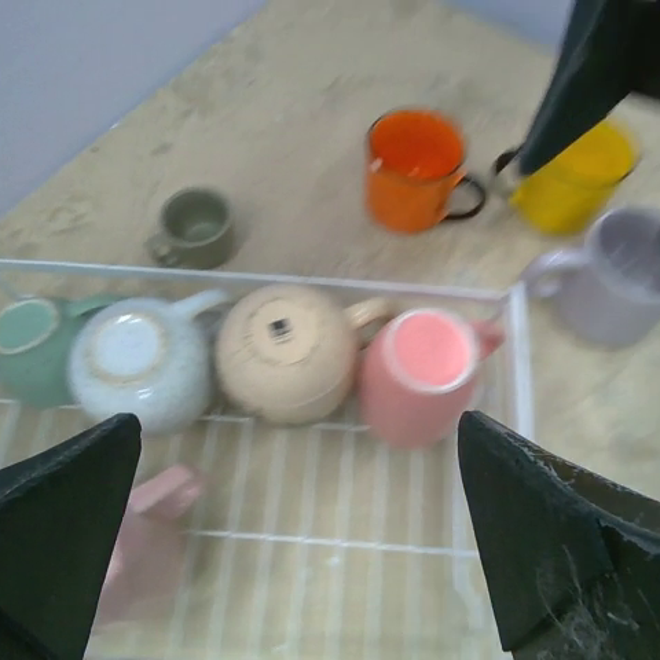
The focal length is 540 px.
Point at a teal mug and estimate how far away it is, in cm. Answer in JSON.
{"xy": [35, 333], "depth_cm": 37.3}
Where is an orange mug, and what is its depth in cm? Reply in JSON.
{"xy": [417, 147], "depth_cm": 51.9}
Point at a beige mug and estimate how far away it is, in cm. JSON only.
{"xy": [288, 344], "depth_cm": 34.0}
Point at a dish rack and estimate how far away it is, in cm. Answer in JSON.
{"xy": [330, 549], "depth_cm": 41.7}
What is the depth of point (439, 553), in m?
0.42
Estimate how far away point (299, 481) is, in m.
0.44
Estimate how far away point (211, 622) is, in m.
0.39
